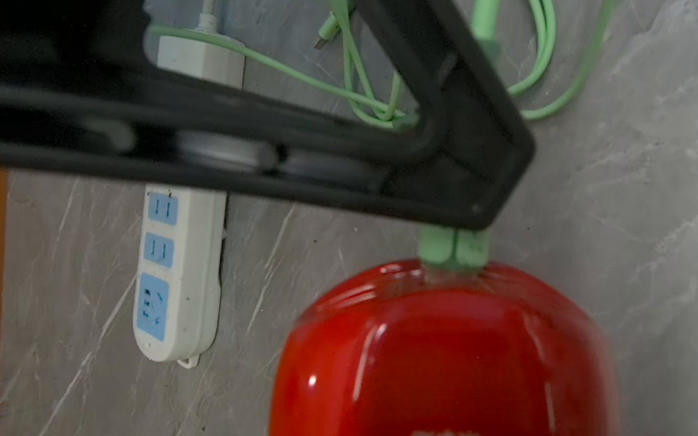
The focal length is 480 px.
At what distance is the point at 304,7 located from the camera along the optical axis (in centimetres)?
27.8

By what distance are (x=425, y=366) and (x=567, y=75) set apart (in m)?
0.151

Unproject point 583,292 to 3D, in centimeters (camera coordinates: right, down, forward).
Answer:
(8.9, 2.7, 17.0)

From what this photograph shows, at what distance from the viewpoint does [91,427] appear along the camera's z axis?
0.452m

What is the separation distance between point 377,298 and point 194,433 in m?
0.320

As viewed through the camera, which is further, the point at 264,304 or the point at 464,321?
the point at 264,304

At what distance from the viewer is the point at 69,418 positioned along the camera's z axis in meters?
0.479

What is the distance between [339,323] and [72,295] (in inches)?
18.75

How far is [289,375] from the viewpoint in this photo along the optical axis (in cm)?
7.2

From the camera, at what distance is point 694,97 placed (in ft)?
0.467

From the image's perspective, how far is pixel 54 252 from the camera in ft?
1.677

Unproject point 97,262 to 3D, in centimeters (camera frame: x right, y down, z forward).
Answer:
(-20.1, 3.3, 45.1)

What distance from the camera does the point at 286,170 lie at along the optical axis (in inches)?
2.51

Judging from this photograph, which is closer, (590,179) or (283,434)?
(283,434)

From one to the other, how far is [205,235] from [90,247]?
7.61 inches

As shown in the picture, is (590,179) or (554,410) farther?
(590,179)

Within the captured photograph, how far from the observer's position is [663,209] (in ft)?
0.493

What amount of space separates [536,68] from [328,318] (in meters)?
0.151

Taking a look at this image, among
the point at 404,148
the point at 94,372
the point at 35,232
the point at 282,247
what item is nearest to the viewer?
the point at 404,148

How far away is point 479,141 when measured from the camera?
61mm

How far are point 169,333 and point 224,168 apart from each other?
0.903ft

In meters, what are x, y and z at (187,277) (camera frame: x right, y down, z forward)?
(-0.091, 0.032, 0.311)

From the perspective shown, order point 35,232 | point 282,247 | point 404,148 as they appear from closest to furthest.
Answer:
1. point 404,148
2. point 282,247
3. point 35,232
